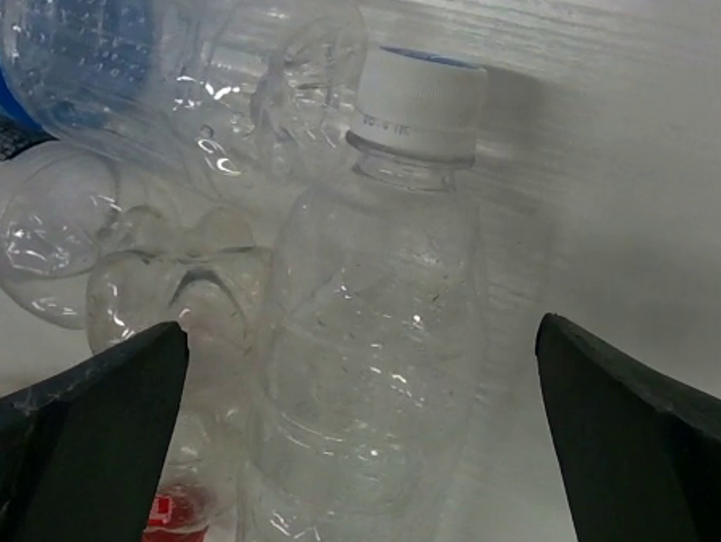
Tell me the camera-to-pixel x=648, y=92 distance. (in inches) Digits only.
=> 6.0
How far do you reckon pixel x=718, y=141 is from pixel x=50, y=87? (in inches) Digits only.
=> 7.3
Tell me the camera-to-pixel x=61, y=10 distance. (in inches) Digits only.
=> 7.4
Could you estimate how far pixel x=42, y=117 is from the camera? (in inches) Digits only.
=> 7.6
